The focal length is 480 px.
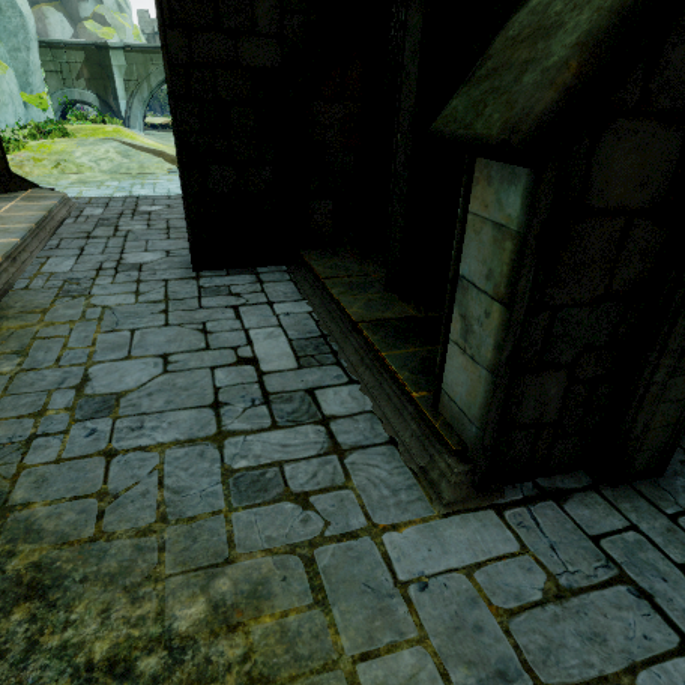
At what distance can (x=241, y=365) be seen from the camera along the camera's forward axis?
5.32 meters

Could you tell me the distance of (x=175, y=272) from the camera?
8.09 m

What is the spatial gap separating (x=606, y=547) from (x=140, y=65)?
37.2 meters

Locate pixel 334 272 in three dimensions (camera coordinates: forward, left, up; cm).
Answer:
(725, 13, 100)

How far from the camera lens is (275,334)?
6.08 metres

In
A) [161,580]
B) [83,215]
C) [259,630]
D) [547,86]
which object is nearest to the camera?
[547,86]

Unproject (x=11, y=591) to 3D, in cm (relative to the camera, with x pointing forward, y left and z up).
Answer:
(277, 200, -151)

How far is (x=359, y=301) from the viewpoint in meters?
6.25

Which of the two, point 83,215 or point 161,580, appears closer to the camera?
point 161,580

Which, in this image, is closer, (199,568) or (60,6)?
(199,568)

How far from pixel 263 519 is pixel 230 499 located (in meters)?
0.32

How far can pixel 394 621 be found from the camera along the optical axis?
2654 mm

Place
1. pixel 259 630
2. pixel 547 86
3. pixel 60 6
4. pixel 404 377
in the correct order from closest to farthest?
pixel 547 86 < pixel 259 630 < pixel 404 377 < pixel 60 6

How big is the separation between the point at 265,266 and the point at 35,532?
19.5ft

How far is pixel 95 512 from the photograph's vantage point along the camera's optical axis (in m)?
3.35

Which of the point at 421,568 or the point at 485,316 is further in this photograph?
the point at 485,316

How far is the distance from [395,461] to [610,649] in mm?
1879

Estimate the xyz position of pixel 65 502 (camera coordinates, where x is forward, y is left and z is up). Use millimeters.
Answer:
(3433, 2033, -1185)

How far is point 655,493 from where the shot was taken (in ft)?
12.0

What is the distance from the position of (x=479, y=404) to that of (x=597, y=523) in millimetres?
1190

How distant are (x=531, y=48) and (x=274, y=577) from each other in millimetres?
3346

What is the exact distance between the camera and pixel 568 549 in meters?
3.15

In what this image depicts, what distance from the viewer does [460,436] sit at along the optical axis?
150 inches
